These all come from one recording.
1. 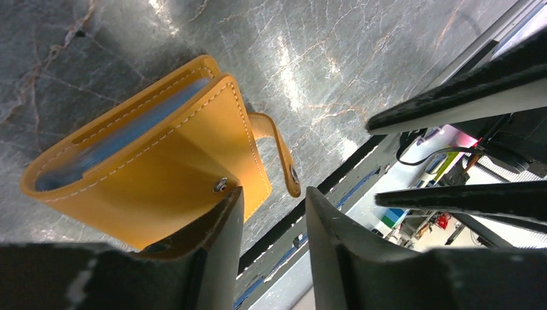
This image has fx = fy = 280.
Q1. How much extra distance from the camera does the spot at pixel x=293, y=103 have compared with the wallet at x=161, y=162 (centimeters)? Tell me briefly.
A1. Roughly 7.2 cm farther from the camera.

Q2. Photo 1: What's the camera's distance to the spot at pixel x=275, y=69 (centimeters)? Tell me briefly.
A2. Roughly 14.0 cm from the viewpoint.

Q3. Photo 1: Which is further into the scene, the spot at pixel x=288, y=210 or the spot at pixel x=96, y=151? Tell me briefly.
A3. The spot at pixel x=288, y=210.

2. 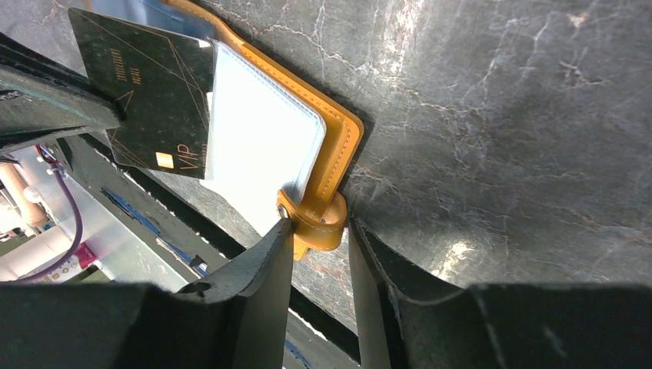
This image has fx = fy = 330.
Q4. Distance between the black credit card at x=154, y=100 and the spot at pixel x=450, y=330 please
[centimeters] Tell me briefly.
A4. Somewhere around 15.7 cm.

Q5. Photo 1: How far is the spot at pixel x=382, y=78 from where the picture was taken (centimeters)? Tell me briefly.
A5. I'd say 22.8 cm.

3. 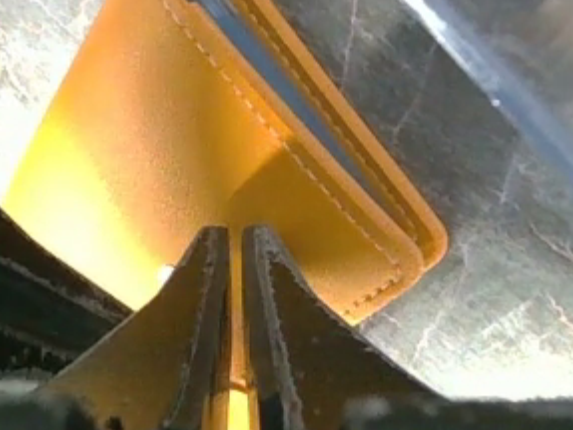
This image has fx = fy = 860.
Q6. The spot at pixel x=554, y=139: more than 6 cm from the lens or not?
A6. Yes

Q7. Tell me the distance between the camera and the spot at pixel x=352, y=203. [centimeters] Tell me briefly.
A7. Estimated at 13.5 cm.

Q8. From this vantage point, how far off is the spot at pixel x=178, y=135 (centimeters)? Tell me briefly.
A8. Maybe 15.2 cm.

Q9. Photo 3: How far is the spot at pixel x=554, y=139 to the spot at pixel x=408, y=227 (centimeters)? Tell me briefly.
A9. I get 2.9 cm.

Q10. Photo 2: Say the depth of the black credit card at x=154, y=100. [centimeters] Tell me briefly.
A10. 15.2 cm or so.

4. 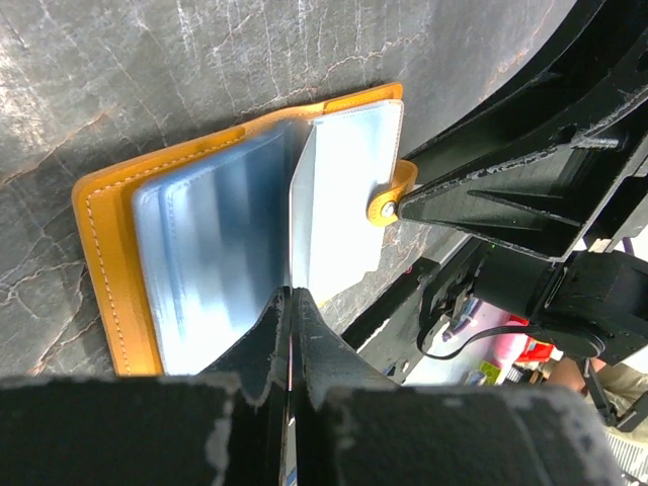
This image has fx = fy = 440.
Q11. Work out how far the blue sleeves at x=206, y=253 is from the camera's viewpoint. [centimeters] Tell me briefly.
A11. Depth: 14.2 cm.

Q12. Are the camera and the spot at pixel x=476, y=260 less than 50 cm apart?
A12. Yes

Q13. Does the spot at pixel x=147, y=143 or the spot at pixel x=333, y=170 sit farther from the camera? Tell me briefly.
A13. The spot at pixel x=333, y=170, I'd say.

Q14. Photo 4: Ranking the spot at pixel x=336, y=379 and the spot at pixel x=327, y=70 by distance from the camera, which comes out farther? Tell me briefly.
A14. The spot at pixel x=327, y=70 is more distant.

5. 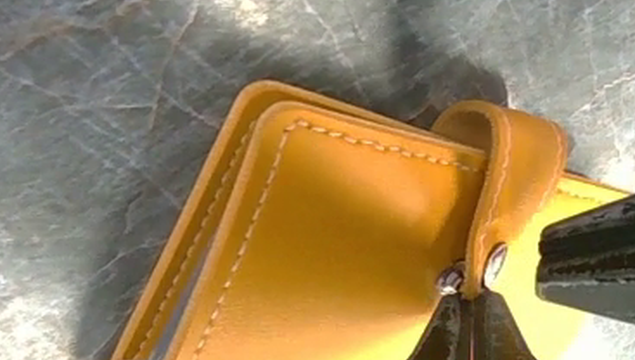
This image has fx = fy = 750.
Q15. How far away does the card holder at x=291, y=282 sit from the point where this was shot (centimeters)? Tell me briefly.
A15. It's about 13.0 cm away.

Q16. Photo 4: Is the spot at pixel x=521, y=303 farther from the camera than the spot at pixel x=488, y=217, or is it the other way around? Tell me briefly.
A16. My answer is the spot at pixel x=521, y=303.

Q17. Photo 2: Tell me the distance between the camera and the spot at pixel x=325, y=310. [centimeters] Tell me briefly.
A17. Estimated at 21.5 cm.

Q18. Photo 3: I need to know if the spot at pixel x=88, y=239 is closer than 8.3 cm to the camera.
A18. No

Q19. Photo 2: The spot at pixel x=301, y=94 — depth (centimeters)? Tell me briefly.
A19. 12.4 cm or so.

